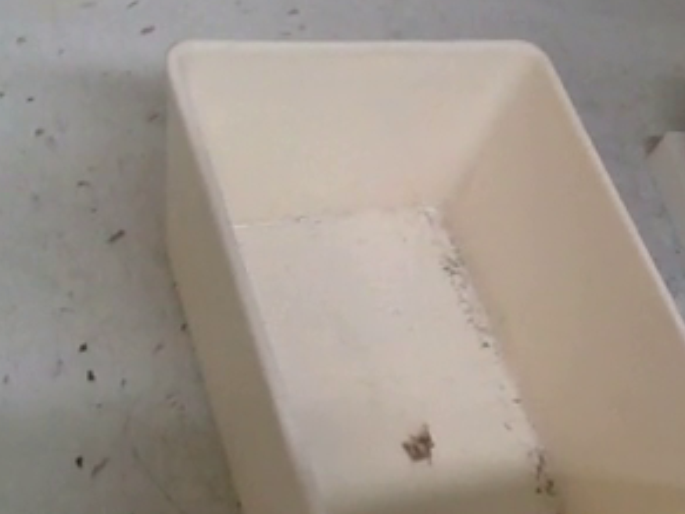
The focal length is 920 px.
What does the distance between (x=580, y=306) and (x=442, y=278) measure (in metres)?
0.06

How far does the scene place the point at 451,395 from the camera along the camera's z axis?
0.28 meters

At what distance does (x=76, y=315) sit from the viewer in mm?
259

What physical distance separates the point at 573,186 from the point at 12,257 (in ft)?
0.51

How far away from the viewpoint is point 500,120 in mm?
279

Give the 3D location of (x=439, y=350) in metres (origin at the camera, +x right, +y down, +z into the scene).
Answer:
(0.030, 0.029, 0.282)

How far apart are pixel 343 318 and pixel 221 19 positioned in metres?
0.12

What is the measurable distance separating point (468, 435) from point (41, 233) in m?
0.14

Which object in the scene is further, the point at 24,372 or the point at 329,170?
the point at 329,170

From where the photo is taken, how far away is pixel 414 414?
0.879ft

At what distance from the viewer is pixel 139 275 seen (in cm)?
27.1

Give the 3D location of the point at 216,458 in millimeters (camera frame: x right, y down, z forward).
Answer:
(-33, 54, 247)

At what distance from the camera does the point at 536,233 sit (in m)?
0.27

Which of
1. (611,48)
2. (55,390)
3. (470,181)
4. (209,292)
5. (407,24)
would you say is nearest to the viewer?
(209,292)

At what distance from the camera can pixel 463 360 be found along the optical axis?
0.929 ft

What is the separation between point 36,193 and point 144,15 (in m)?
0.08

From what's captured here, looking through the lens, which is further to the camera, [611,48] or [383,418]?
[611,48]

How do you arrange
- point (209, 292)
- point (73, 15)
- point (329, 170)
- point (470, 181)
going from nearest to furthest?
point (209, 292) < point (329, 170) < point (470, 181) < point (73, 15)

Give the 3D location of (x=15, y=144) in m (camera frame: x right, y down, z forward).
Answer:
(-0.094, -0.032, 0.285)

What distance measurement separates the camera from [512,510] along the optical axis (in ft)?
0.85

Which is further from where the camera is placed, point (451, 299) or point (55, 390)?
point (451, 299)

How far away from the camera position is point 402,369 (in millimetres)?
275

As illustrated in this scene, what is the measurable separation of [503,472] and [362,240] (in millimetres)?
86
